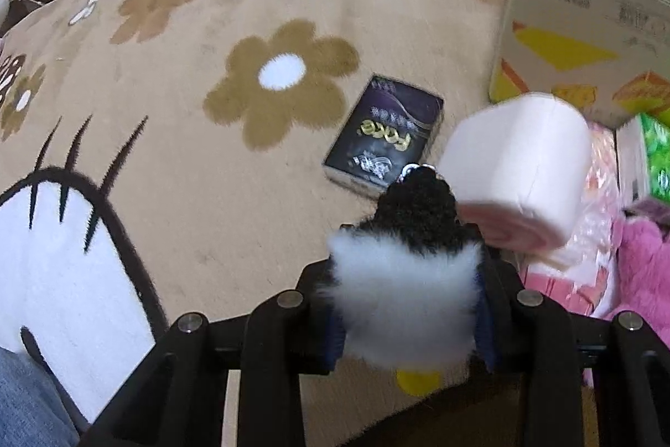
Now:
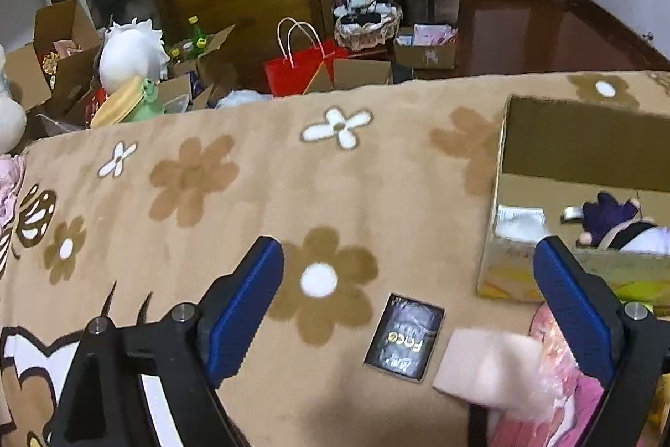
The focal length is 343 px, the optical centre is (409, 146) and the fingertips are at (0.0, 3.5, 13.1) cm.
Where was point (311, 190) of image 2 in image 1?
out of view
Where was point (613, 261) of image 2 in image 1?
out of view
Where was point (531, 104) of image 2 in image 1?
out of view
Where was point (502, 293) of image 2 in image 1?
[522, 90]
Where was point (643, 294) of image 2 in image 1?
out of view
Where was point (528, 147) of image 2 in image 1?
out of view
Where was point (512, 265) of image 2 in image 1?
[546, 20]
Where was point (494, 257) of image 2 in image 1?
[522, 1]
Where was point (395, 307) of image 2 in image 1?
[376, 89]
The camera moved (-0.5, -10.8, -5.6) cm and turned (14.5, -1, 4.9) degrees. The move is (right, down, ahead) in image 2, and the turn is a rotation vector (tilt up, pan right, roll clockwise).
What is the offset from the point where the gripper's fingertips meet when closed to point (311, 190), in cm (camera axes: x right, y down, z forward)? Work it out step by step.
Same point in image 1: out of view, so can't triangulate
Estimated depth: about 36.6 cm
Right of the camera: about -10.9 cm
Down from the camera: about 4.8 cm
From the fingertips = (right, down, depth) - fingertips = (-10.9, 4.8, 36.6) - (0.0, 3.5, 13.1) = (-10.9, 1.3, 23.5) cm
Between the fingers? no
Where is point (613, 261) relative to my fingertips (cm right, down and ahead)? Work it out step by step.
Same point in image 1: out of view, so can't triangulate
Estimated depth: about 18.0 cm
Right of the camera: about 13.0 cm
Down from the camera: about 7.3 cm
From the fingertips = (right, down, depth) - fingertips = (13.0, 7.3, 18.0) - (0.0, 3.5, 13.1) = (13.0, 3.8, 4.9) cm
Between the fingers? no
